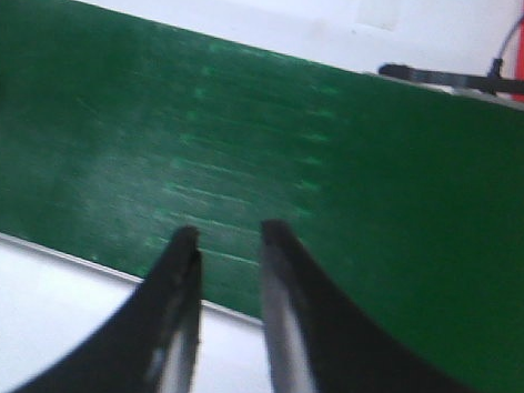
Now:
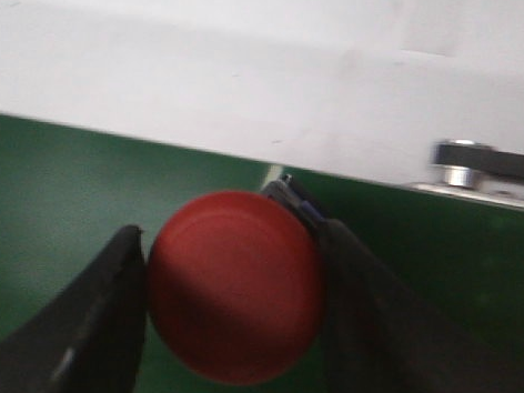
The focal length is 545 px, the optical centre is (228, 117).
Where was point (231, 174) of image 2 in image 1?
[225, 50]
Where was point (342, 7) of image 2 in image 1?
out of view
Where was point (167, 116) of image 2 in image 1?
hidden
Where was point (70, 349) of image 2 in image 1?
on the gripper
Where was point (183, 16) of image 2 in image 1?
out of view
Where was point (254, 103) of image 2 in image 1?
hidden
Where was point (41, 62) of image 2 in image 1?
hidden
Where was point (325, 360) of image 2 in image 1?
on the gripper
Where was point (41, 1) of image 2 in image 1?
out of view
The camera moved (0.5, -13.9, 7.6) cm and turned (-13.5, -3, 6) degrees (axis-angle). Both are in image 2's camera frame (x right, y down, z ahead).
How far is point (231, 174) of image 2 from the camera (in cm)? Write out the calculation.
In image 1: (225, 50)
Lens distortion: small
Corrected for the turn = (225, 50) rotated by (13.5, 3, -6) degrees = (240, -88)
Shift in y = -88 - 174 = -262 px
Pixels from centre = -88 - 117 = -205 px
Depth = (focal length * move down - pixels from centre * move ahead) / shift = (545 * (-13.9) - (-205) * 7.6) / (-262) = (-7575.5 - (-1558)) / (-262) = -6017.5 / (-262) = 23.0 cm
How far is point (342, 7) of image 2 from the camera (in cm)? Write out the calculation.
In image 1: out of view, so can't triangulate
Depth: about 31.3 cm
